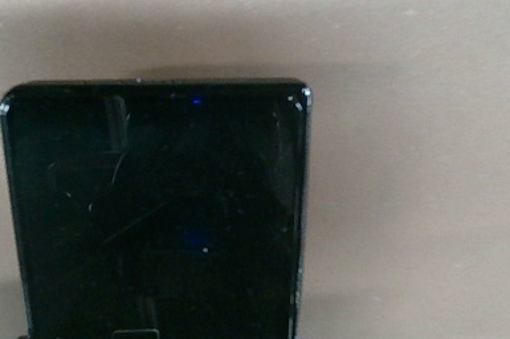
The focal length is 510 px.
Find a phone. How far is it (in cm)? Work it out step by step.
Location: (156, 191)
Opposite edges: (25, 286), (300, 283)
Apparent size = sqrt((300 - 25)^2 + (286 - 283)^2) = 275 px
Actual size ≈ 6.8 cm
Distance = focal length * actual size / apparent size = 510 * 6.8 / 275 = 12.6 cm
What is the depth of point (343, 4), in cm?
13.7
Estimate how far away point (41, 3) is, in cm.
13.7
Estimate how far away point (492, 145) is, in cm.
15.1
